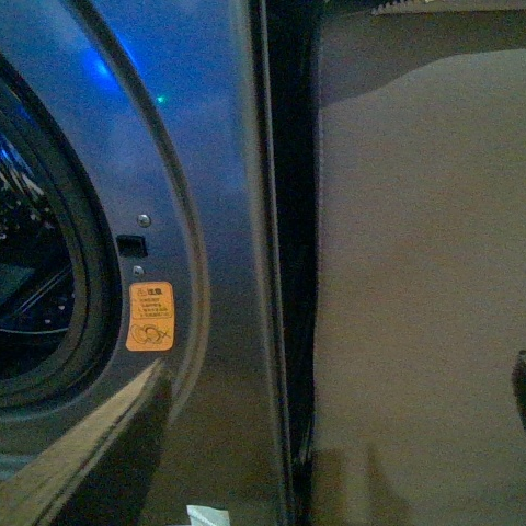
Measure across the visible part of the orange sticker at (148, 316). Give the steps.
Physical span: about 3.1 cm
Edge pixels: (130, 315), (175, 318)
Span in the image = sqrt((175 - 130)^2 + (318 - 315)^2) = 45 px
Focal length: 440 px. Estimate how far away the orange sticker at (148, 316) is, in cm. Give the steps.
Depth = focal length * physical span / span in the image = 440 * 3.1 / 45 = 30.3 cm
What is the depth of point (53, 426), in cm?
36.1
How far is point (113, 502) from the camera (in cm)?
7.5
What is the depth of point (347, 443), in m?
0.345
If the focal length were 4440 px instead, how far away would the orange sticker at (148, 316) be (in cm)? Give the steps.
Depth = focal length * physical span / span in the image = 4440 * 3.1 / 45 = 305.9 cm
